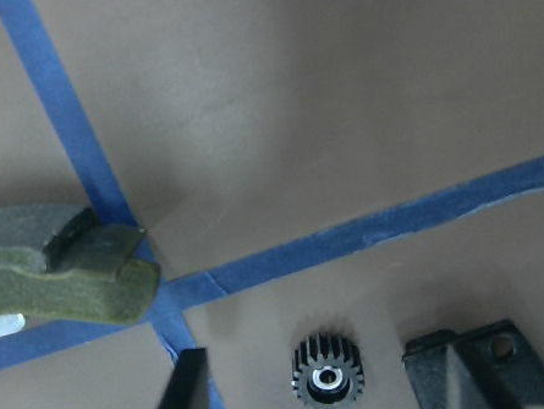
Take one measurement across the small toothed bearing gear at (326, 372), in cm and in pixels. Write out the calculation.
True span ≈ 2.1 cm
Edge pixels: (292, 372), (362, 372)
Span in the image = 362 - 292 = 70 px
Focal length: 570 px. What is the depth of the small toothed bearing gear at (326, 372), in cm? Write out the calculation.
Depth = focal length · true span / span in the image = 570 · 2.1 / 70 = 17.1 cm
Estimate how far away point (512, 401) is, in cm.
12.1
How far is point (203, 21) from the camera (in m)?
0.15
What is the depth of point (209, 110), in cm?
15.7
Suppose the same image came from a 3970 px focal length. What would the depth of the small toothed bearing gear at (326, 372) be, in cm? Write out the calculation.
Depth = focal length · true span / span in the image = 3970 · 2.1 / 70 = 119.1 cm
